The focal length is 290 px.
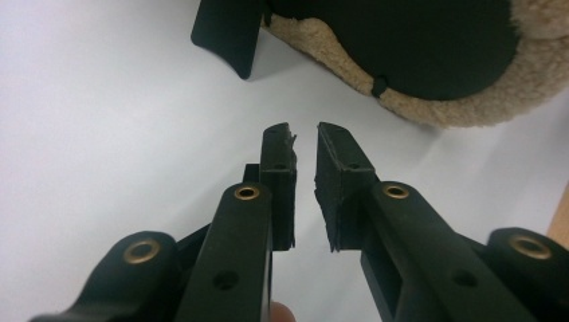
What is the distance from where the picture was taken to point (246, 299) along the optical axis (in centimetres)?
4.9

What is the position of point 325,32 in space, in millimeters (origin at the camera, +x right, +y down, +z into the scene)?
(29, -93, 210)

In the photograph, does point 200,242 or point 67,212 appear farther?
point 67,212

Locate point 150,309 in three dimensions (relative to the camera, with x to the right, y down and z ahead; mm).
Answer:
(-23, 26, 51)

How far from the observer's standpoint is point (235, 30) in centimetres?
20.9

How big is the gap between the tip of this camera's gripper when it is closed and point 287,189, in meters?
0.03

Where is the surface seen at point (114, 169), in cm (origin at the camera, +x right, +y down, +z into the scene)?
(-8.9, 0.4, 15.2)

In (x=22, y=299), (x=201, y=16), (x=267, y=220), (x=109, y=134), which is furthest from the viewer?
(x=201, y=16)

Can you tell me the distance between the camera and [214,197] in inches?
6.03

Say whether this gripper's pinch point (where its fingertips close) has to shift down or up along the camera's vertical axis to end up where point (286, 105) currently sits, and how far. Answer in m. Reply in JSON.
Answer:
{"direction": "up", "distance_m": 0.032}

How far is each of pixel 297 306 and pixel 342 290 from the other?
2.3cm

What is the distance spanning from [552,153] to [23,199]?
1.039 feet

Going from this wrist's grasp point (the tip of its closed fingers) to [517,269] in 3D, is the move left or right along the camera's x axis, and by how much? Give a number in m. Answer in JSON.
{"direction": "right", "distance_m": 0.039}

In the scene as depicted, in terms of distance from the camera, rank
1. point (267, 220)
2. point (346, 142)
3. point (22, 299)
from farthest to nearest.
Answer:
1. point (22, 299)
2. point (346, 142)
3. point (267, 220)

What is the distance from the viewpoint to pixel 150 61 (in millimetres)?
194

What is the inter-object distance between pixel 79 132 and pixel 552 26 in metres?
0.23

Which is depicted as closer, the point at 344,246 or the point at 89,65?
the point at 344,246

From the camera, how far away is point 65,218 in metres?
0.14

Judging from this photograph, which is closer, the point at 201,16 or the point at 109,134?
the point at 109,134

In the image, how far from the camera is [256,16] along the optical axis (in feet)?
0.69

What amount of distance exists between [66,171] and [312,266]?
0.13 meters

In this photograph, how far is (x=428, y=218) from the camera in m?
0.07

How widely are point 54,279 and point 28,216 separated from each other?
33 mm

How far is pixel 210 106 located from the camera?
7.21 inches

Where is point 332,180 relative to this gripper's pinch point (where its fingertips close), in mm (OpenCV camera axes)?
(10, 10, -20)

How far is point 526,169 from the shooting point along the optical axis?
0.627 ft

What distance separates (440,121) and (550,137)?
0.300ft
